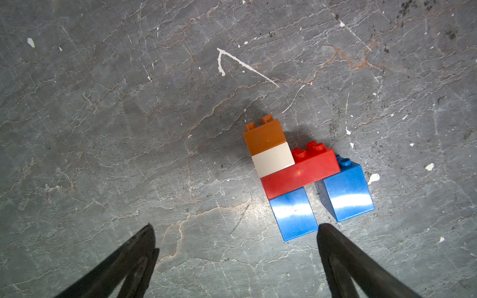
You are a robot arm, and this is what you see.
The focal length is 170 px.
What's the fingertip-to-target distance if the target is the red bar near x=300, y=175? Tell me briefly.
About 7.1 centimeters straight-line.
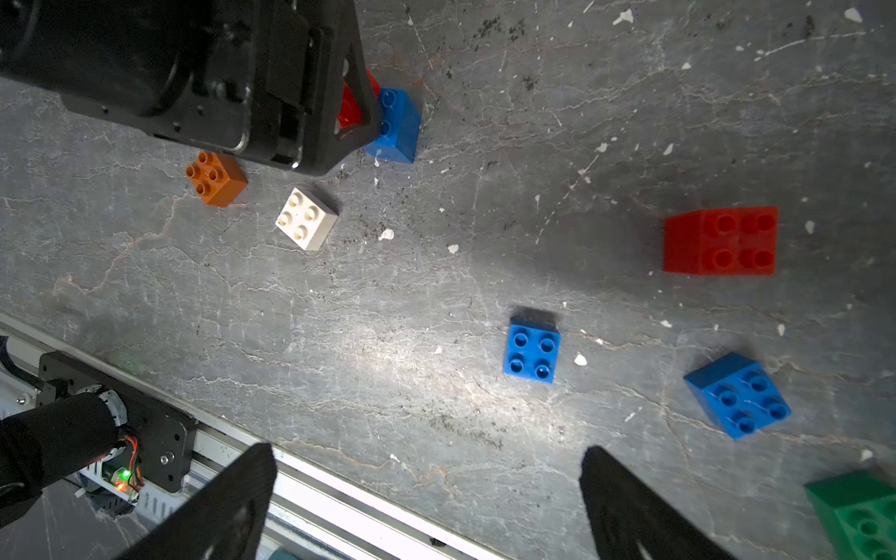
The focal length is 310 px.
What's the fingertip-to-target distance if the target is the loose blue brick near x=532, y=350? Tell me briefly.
About 12.3 centimeters straight-line.
